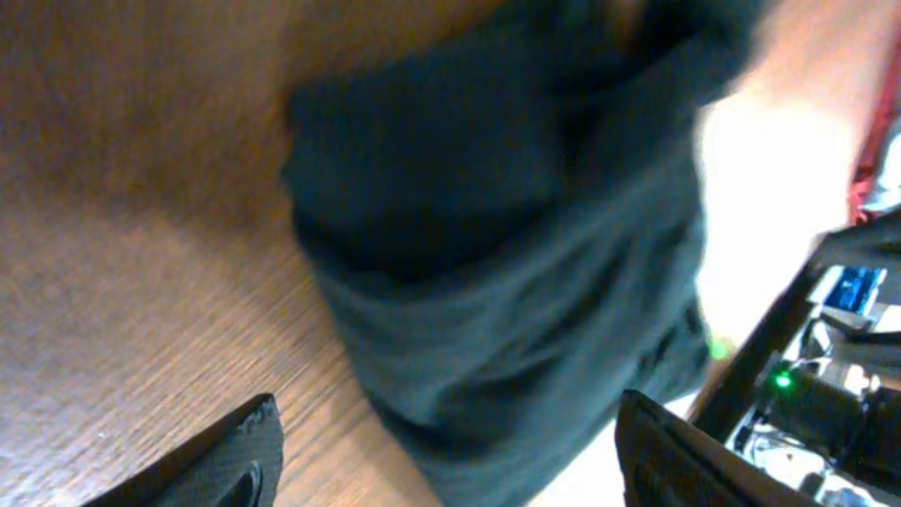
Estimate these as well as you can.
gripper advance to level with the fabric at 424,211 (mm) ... 49
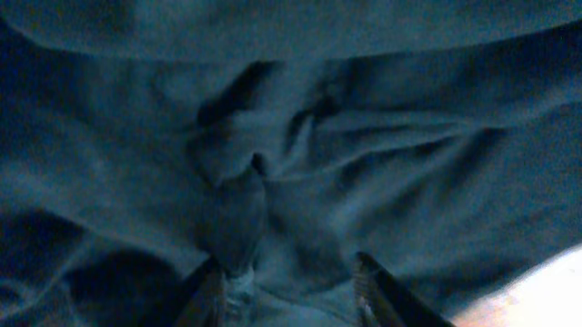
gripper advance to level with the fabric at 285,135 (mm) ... 11
